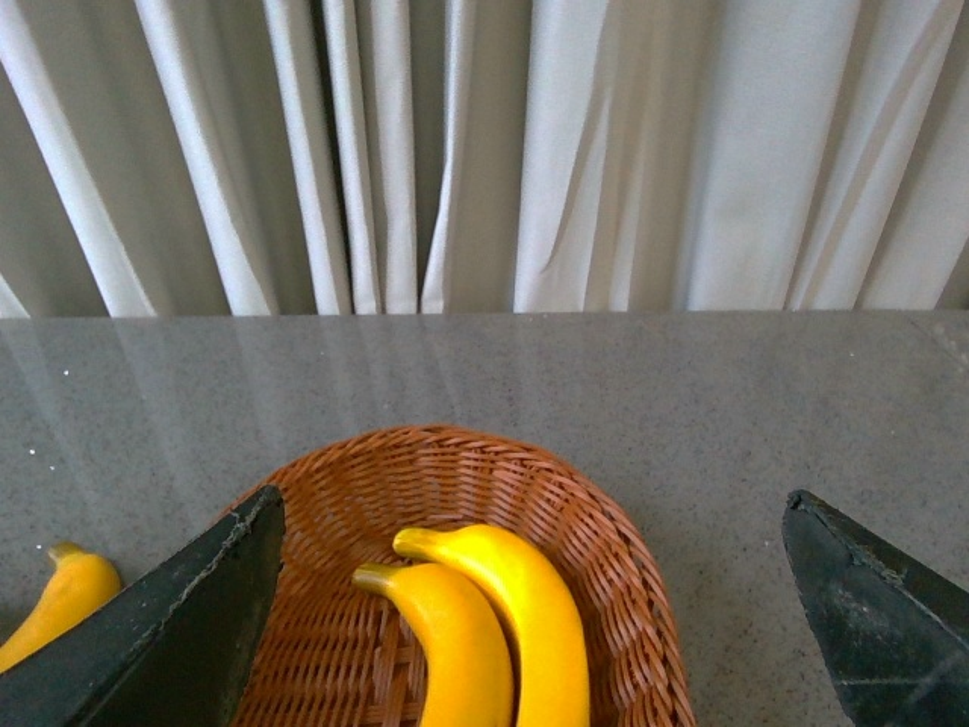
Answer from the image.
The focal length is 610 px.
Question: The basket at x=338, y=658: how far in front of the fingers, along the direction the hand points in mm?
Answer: 122 mm

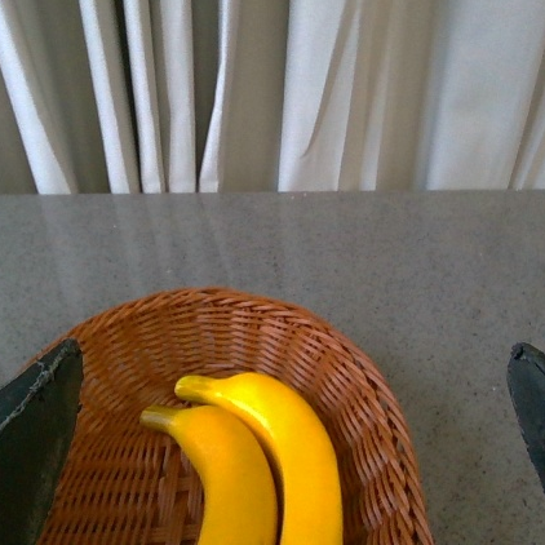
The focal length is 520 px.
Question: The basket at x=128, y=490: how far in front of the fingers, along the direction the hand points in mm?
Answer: 119 mm

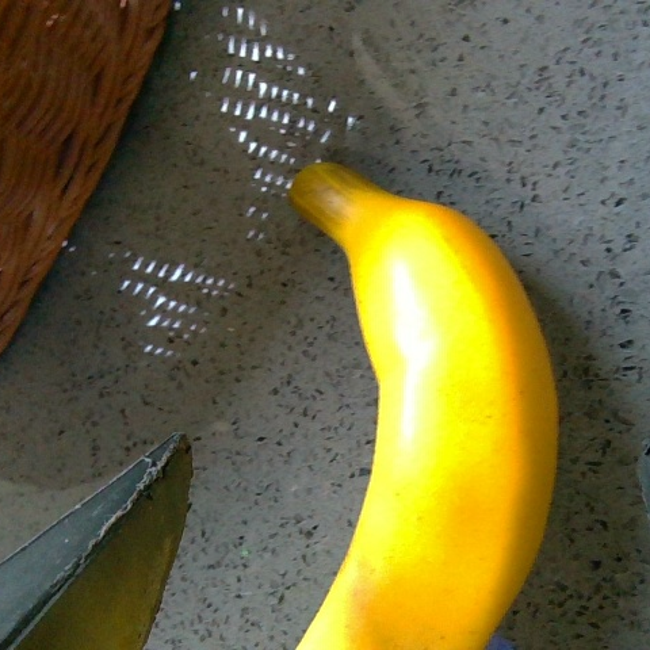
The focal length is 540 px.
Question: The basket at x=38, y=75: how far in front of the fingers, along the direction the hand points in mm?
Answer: 67 mm

